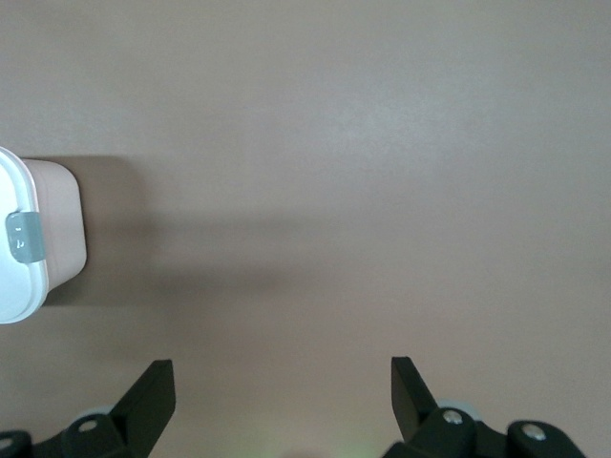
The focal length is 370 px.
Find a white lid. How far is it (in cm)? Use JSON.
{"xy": [24, 281], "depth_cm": 47.6}
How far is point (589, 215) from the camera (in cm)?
57.9
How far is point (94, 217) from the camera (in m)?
0.617
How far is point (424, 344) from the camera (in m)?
0.629
